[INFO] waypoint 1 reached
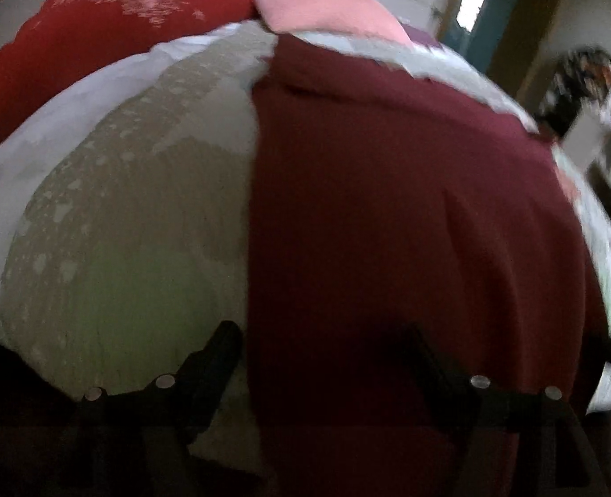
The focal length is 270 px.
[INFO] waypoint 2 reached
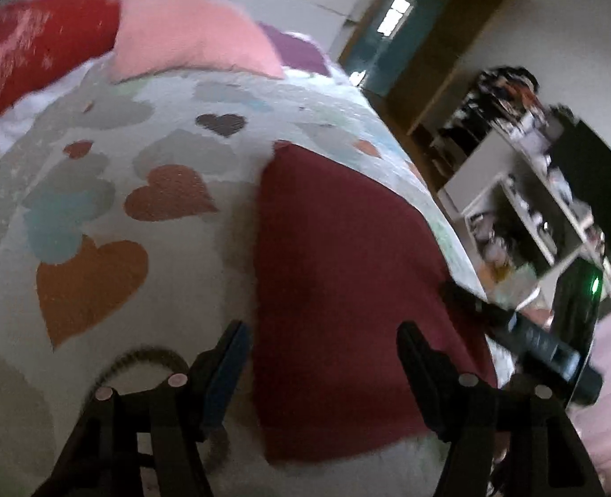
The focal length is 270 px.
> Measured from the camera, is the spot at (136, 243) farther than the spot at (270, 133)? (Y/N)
N
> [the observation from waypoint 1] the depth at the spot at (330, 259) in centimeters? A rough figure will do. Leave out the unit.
13
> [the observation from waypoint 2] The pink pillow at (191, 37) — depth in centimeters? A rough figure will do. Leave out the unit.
39
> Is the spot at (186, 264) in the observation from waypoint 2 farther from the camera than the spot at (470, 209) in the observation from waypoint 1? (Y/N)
Y
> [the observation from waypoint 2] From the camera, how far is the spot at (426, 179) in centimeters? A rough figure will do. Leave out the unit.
183
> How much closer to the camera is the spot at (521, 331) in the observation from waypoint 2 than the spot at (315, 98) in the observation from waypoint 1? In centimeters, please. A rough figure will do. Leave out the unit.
8
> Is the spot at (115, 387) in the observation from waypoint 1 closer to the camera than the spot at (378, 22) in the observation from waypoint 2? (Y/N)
Y
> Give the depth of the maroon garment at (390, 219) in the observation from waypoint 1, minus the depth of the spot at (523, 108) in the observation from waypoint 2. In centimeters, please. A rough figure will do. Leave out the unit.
-108
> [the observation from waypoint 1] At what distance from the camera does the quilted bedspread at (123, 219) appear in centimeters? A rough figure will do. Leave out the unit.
13
